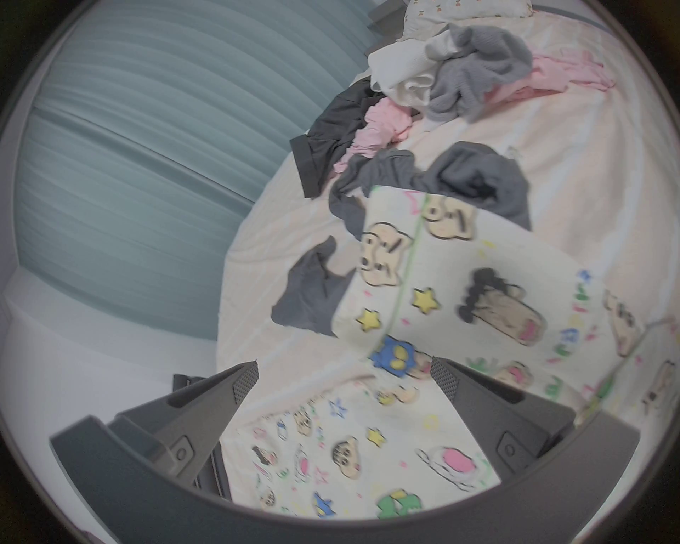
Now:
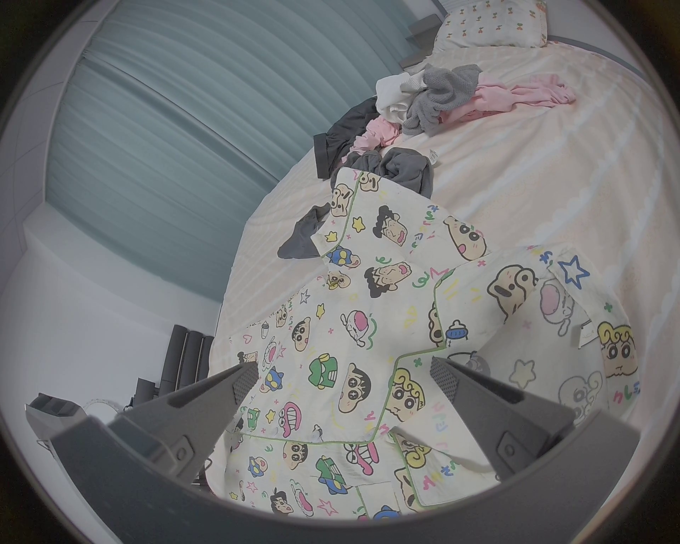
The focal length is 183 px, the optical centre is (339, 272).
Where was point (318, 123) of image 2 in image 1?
[287, 130]
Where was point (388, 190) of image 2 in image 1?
[498, 237]
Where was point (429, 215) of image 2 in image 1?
[579, 290]
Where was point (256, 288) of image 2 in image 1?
[253, 359]
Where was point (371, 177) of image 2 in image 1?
[453, 208]
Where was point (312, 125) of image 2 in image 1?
[280, 133]
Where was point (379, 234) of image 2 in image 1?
[472, 317]
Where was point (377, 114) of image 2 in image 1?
[379, 97]
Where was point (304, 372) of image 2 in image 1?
[368, 505]
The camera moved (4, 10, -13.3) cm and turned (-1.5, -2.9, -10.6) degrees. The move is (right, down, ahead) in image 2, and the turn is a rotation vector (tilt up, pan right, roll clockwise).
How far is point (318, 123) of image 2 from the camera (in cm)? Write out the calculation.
In image 1: (287, 130)
Lens distortion: too large to triangulate
Estimated depth ~ 106.4 cm
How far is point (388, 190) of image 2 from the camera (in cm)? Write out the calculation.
In image 1: (498, 237)
Lens distortion: too large to triangulate
Estimated depth ~ 21.6 cm
